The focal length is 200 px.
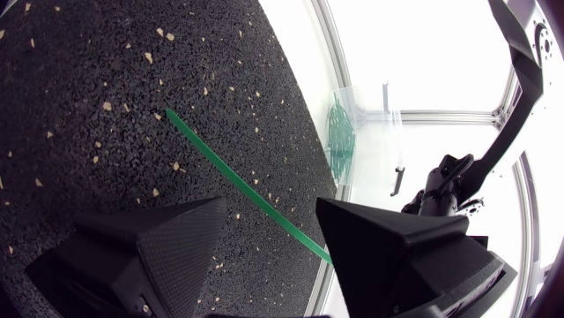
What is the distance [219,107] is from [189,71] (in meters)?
0.038

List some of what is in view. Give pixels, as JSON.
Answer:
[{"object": "strip", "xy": [238, 184]}]

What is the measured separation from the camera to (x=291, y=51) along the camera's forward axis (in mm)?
290

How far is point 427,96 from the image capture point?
0.571 meters

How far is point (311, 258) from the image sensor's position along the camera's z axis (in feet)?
1.162

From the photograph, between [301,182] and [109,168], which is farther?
[301,182]

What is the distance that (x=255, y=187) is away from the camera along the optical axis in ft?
0.624

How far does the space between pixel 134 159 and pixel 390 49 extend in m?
0.690

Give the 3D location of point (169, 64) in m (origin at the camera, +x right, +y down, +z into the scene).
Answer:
(-0.066, -0.054, 0.107)

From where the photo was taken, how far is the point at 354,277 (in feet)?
0.213

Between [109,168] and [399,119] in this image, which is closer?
[109,168]

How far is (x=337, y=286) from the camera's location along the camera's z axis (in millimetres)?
455

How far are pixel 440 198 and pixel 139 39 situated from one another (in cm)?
32.8

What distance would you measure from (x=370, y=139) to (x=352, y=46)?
1.184 ft

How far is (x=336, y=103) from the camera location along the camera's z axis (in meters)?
0.502

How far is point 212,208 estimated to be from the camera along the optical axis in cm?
9.1

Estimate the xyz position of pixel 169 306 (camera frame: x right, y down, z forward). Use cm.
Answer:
(-3.7, 5.5, 4.7)

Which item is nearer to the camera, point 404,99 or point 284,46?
point 284,46
